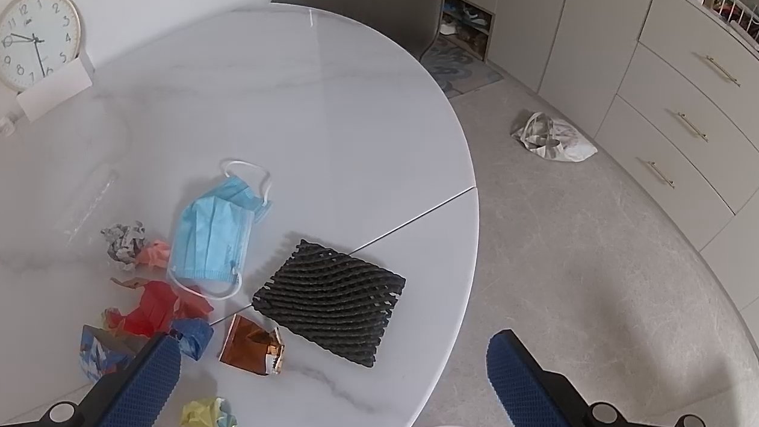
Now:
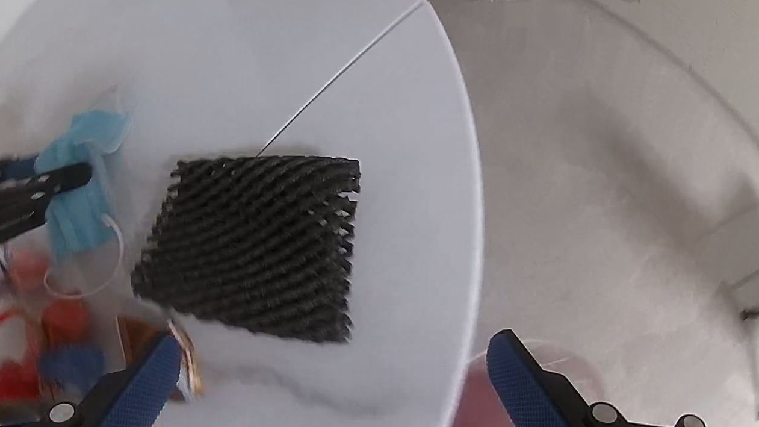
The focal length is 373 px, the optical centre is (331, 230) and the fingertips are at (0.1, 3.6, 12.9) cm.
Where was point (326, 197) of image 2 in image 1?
[383, 293]
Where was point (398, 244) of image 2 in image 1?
[411, 329]
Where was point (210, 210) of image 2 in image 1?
[316, 276]
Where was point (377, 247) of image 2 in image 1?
[400, 327]
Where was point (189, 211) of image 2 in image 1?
[302, 272]
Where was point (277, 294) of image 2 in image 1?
[343, 333]
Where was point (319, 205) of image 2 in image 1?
[378, 295]
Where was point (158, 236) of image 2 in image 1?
[279, 279]
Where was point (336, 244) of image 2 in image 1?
[381, 318]
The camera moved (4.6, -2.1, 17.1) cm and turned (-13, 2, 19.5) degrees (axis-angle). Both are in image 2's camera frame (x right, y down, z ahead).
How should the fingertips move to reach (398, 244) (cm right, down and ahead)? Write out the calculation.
Same point in image 1: (411, 329)
Lens distortion: too large to triangulate
Estimated depth: about 20.1 cm
Right of the camera = (x - centre x) * depth / focal length = (398 - 331) * 20.1 / 373 = 3.6 cm
Down from the camera = (y - centre y) * depth / focal length = (244 - 230) * 20.1 / 373 = 0.8 cm
Offset = (right, down, depth) - fingertips = (3.6, 0.8, 20.1) - (0.1, 3.6, 12.9) = (3.5, -2.8, 7.2) cm
If I closed now, would that point be between the fingertips? no
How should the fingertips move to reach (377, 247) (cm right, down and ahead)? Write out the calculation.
Same point in image 1: (400, 327)
Lens distortion: too large to triangulate
Estimated depth: about 20.3 cm
Right of the camera = (x - centre x) * depth / focal length = (377 - 331) * 20.3 / 373 = 2.5 cm
Down from the camera = (y - centre y) * depth / focal length = (247 - 230) * 20.3 / 373 = 0.9 cm
Offset = (right, down, depth) - fingertips = (2.5, 0.9, 20.3) - (0.1, 3.6, 12.9) = (2.4, -2.7, 7.4) cm
If I closed now, would that point be between the fingertips? no
